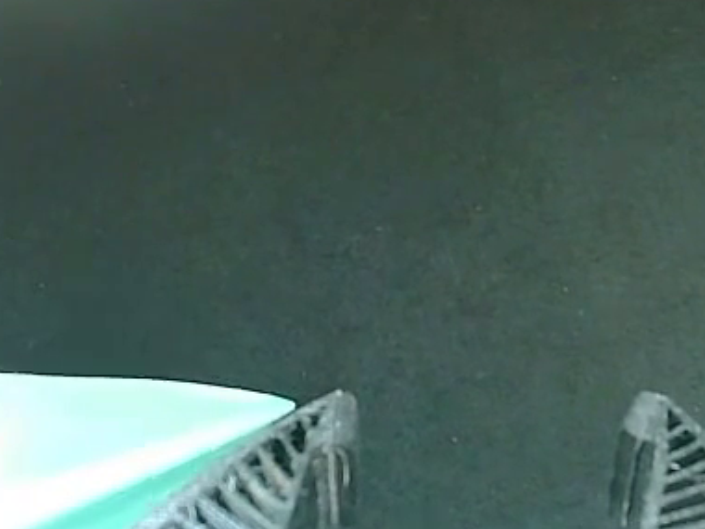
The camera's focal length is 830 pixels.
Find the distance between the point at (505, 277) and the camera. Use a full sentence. The point at (505, 277) has a depth from the camera of 11.8 in.
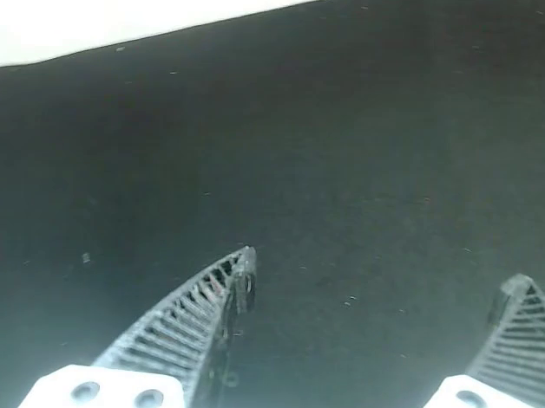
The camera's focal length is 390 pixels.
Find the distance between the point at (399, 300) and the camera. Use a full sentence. The point at (399, 300) has a depth from the camera of 11.2 in.
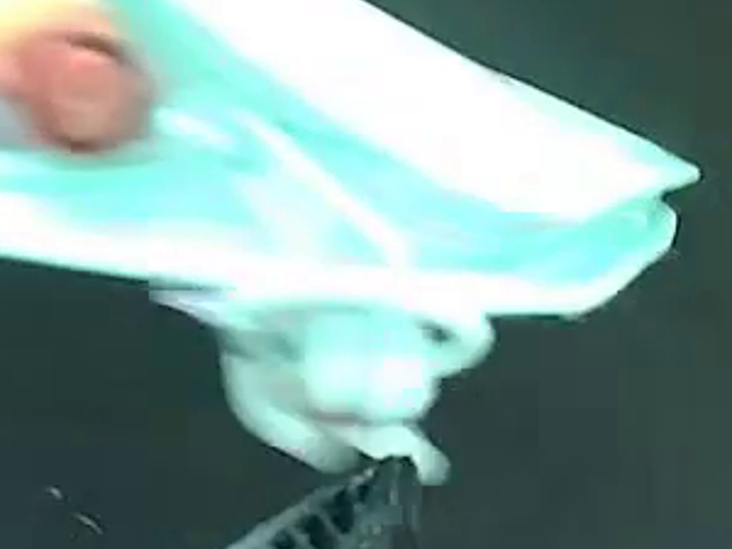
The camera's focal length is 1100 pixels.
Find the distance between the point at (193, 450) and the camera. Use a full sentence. The point at (193, 450) has a depth from the camera of 12.0 in.
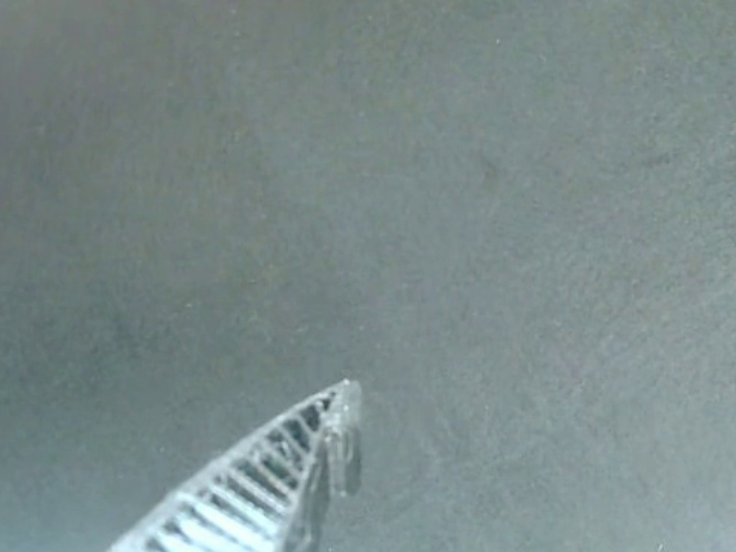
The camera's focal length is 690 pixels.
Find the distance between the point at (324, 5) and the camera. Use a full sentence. The point at (324, 5) has a depth from the camera of 11.6 in.
